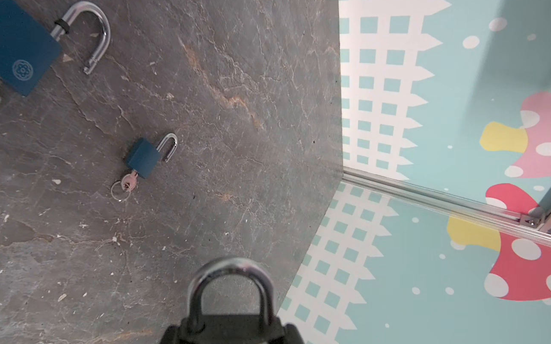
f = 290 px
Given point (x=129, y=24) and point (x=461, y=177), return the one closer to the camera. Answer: point (x=129, y=24)
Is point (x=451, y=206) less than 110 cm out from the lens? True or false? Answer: true
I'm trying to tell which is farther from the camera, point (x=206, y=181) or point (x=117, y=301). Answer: point (x=206, y=181)
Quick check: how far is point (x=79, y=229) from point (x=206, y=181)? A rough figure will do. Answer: about 15 cm
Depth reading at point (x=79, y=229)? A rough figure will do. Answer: about 20 cm
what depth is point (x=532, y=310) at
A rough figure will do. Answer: about 66 cm
